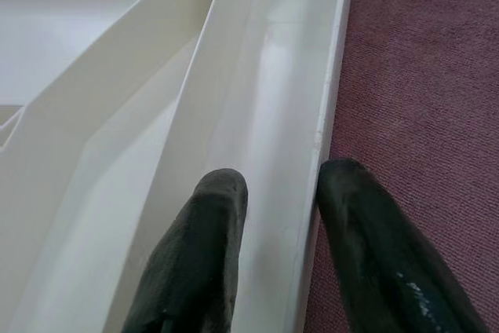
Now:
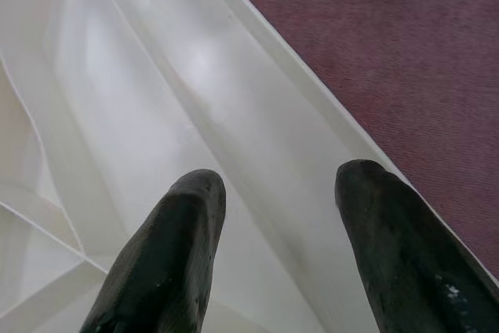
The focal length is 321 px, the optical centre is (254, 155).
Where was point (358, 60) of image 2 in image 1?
[388, 103]
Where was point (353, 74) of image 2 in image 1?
[377, 117]
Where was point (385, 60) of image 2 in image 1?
[420, 113]
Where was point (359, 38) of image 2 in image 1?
[398, 79]
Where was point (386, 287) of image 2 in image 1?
on the gripper
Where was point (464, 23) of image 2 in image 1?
out of view
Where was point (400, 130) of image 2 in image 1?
[410, 200]
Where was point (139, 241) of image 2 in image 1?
on the gripper
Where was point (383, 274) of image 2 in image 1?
on the gripper
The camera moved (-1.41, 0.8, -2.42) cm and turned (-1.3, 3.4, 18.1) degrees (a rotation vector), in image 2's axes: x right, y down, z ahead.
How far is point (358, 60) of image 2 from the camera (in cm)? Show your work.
Match in image 1: (388, 103)
Lens distortion: small
Corrected for the turn = (388, 103) rotated by (1.3, -3.4, -18.1) degrees = (344, 61)
Disparity in x = 344 − 358 = -14 px
Pixels from centre = 344 − 254 = 90 px
Depth = (focal length × move right − pixels from centre × move ahead) / disparity = (321 × (-1.41) − 90 × (-2.42)) / (-14) = (-452.61 − (-217.8)) / (-14) = -234.81 / (-14) = 16.8 cm
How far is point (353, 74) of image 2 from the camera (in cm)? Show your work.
Match in image 1: (377, 117)
Lens distortion: small
Corrected for the turn = (377, 117) rotated by (1.3, -3.4, -18.1) degrees = (338, 78)
Disparity in x = 338 − 353 = -15 px
Pixels from centre = 338 − 254 = 84 px
Depth = (focal length × move right − pixels from centre × move ahead) / disparity = (321 × (-1.41) − 84 × (-2.42)) / (-15) = (-452.61 − (-203.28)) / (-15) = -249.33 / (-15) = 16.6 cm
